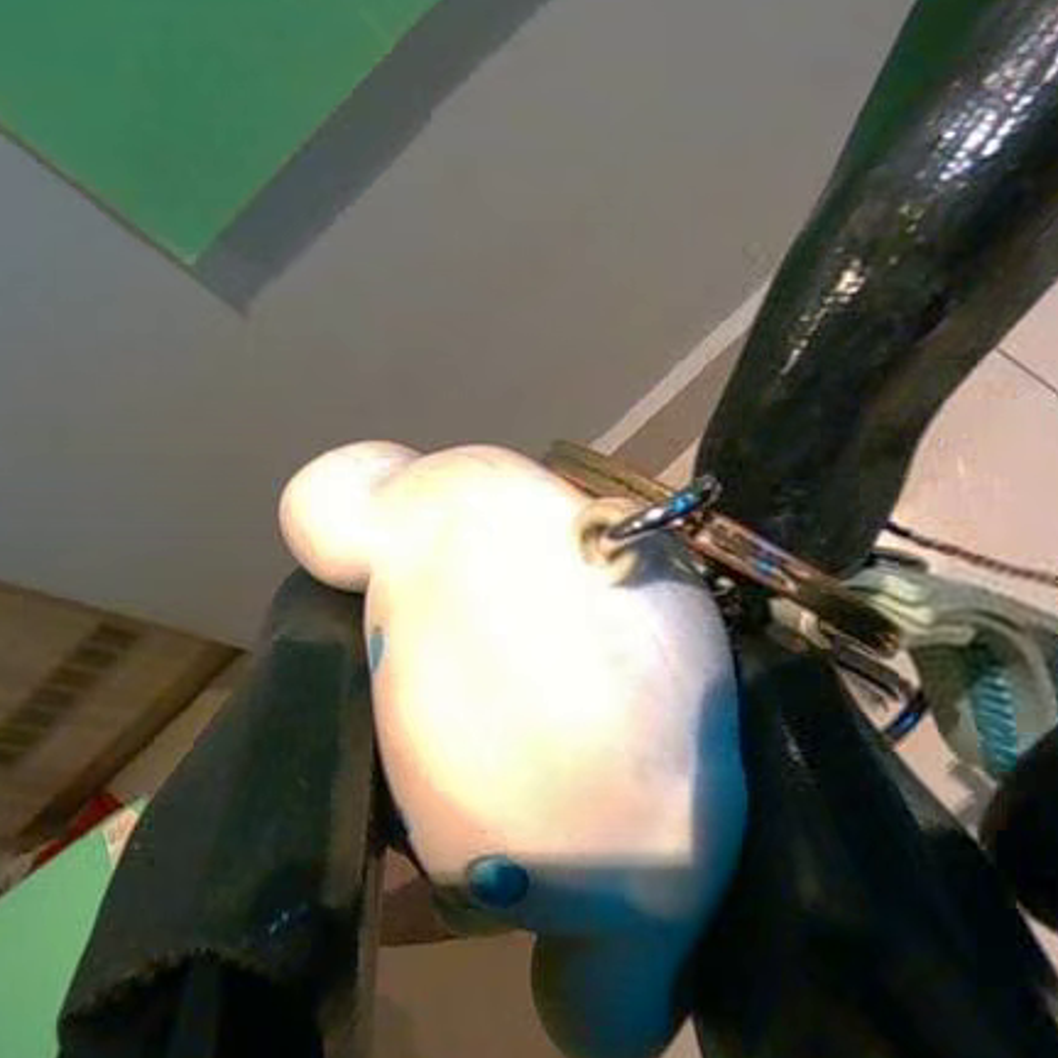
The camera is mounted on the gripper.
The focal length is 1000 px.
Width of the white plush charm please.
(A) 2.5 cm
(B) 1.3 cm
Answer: (A) 2.5 cm
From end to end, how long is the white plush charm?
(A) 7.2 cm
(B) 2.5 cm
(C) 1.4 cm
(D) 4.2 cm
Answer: (D) 4.2 cm
